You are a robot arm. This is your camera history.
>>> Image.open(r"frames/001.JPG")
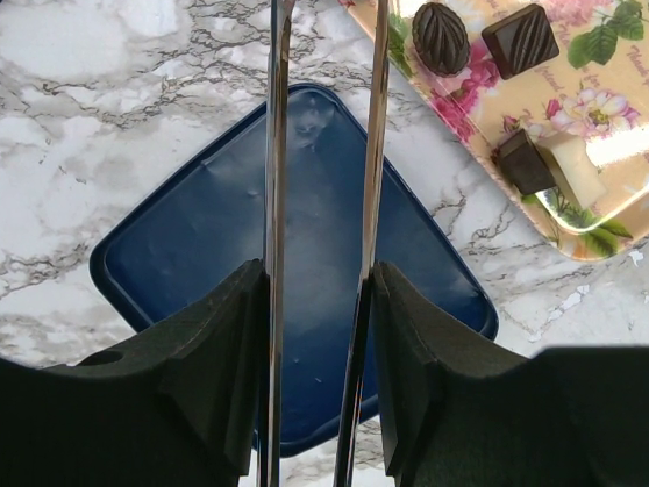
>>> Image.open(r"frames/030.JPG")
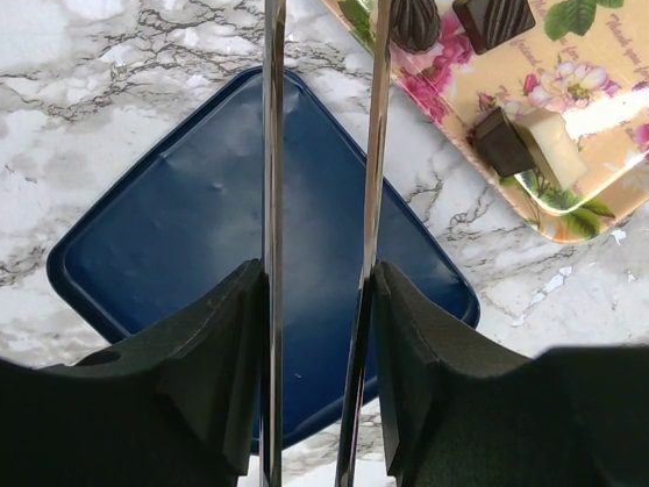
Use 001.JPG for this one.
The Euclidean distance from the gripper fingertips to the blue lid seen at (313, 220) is 11.2 centimetres.
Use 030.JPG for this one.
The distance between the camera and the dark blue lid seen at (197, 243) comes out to 25.5 centimetres.
